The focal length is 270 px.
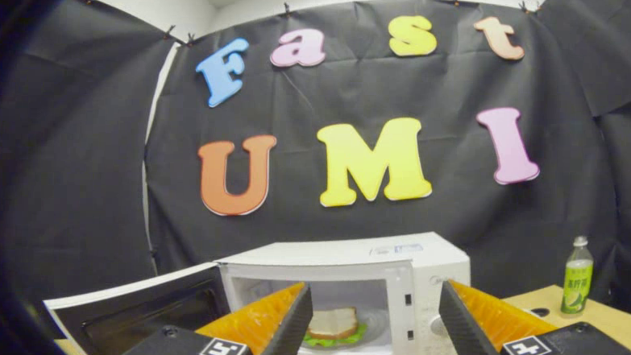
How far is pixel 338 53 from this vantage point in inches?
35.45

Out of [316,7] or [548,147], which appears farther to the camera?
[316,7]

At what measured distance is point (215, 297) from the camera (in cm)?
38.9

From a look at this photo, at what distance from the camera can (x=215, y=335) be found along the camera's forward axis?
0.087 meters

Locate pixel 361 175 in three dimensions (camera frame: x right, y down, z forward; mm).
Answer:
(142, -6, 790)

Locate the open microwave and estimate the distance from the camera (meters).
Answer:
(347,299), 0.617 meters

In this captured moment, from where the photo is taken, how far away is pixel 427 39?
0.815m

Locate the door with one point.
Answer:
(138, 307)

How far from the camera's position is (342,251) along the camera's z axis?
495mm

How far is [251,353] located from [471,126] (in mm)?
883

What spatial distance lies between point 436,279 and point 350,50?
3.100 ft

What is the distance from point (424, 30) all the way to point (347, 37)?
320 millimetres

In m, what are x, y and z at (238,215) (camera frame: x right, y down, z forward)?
(-0.261, 0.139, 0.824)

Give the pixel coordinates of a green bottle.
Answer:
(577, 277)

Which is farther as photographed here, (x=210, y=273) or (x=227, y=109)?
(x=227, y=109)

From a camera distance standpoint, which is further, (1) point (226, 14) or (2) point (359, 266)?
(1) point (226, 14)

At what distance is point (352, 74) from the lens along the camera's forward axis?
34.26 inches

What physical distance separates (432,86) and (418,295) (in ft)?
2.561

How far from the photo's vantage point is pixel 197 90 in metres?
0.976

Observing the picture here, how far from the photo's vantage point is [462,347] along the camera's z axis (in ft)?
0.274
